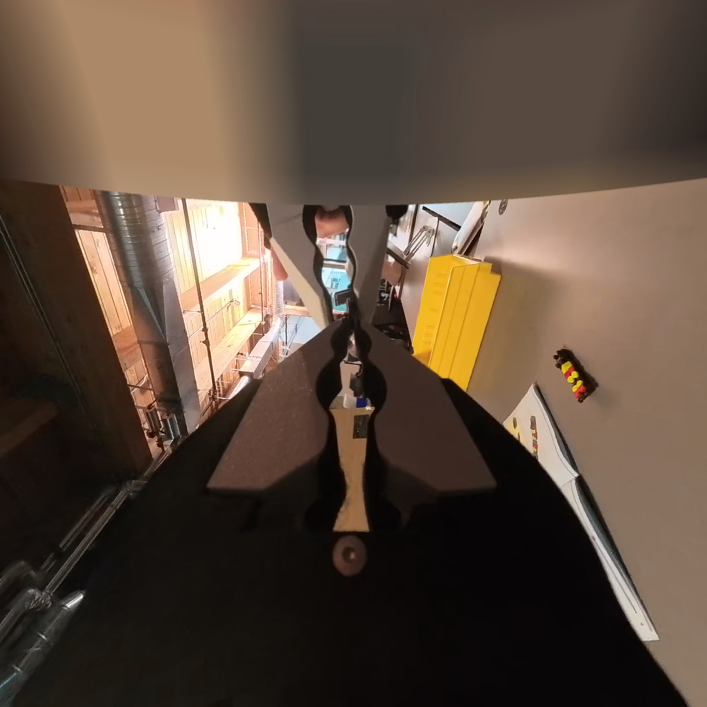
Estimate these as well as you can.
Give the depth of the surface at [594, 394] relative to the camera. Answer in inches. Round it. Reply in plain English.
Somewhere near 13 inches.
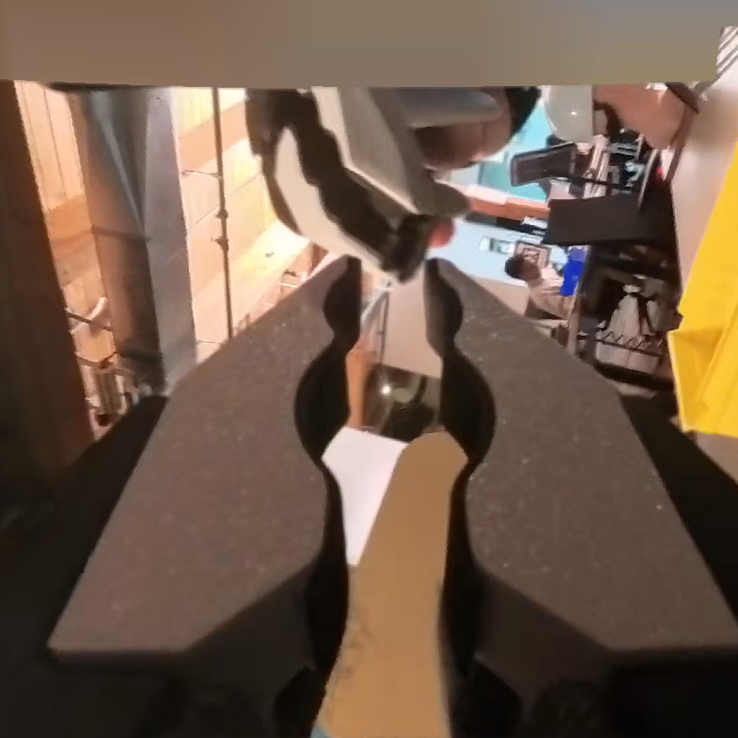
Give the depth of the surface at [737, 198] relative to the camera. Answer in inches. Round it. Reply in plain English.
Somewhere near 27 inches.
